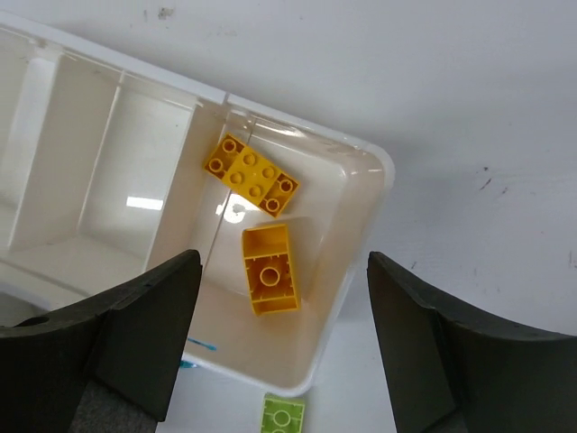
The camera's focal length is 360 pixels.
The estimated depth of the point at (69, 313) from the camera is eight centimetres.
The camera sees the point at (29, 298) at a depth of nineteen centimetres.
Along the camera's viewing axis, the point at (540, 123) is twenty-five centimetres out.
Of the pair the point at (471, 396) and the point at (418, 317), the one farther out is the point at (418, 317).
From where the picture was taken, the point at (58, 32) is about eighteen centimetres away.
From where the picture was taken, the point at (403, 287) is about ten centimetres away.
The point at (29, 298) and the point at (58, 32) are fourteen centimetres apart.
